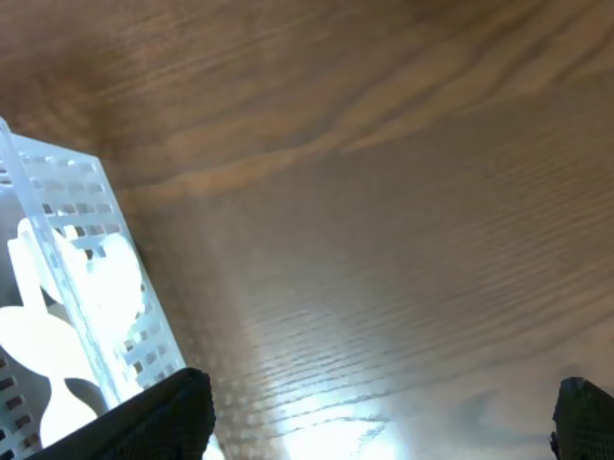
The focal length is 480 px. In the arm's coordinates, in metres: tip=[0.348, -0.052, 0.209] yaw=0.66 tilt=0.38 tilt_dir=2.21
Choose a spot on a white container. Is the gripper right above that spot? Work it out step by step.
White container: pixel (21, 191)
Where the gripper would land: (379, 274)
Error right in the picture ≈ -0.171 m
Error up in the picture ≈ 0.049 m
Picture right, in the arm's axes = (cos(yaw), sin(yaw)) = (cos(0.66), sin(0.66)) = (0.790, 0.613)
Picture up, in the arm's axes = (-sin(yaw), cos(yaw)) = (-0.613, 0.790)
Move = error right × picture right + error up × picture up = -0.171 × (0.790, 0.613) + 0.049 × (-0.613, 0.790) = (-0.165, -0.066) m
Target = tip + move = (0.348, -0.052) + (-0.165, -0.066) = (0.183, -0.118) m
Distance to move = √((-0.165)² + (-0.066)²) = 0.178 m
Lined up (within 0.02 m)? 0.178 ≥ 0.02, so no
